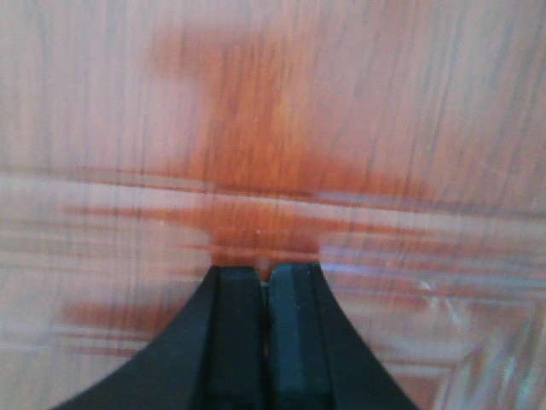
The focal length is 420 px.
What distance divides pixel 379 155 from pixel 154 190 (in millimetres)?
61

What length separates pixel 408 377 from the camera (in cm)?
13.1

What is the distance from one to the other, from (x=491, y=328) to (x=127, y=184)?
0.377ft

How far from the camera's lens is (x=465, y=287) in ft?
0.409

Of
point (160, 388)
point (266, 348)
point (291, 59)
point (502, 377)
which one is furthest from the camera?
point (502, 377)

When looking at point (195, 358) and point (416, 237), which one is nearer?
point (195, 358)

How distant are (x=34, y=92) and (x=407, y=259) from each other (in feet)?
0.366

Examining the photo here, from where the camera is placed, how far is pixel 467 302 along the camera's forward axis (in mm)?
126

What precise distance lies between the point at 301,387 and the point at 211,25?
85 mm

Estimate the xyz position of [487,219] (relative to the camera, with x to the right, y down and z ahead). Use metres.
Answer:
(0.063, 0.009, 0.120)

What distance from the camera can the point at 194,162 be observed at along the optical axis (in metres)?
0.112

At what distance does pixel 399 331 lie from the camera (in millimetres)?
128

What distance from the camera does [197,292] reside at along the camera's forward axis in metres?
0.096

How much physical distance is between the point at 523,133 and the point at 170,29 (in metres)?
0.097

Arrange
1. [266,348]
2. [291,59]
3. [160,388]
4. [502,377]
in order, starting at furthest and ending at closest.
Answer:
[502,377] > [291,59] > [266,348] > [160,388]

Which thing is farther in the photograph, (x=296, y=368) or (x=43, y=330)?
(x=43, y=330)

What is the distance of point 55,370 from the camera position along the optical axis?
128 millimetres

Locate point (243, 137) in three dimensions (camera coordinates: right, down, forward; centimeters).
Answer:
(-0.5, -1.3, 11.0)

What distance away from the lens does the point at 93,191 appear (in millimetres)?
115

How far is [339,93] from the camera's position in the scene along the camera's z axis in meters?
0.110

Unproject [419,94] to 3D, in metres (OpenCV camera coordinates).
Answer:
(0.041, -0.024, 0.112)

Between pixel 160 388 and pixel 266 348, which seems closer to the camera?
pixel 160 388

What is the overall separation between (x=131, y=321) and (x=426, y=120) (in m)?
0.101
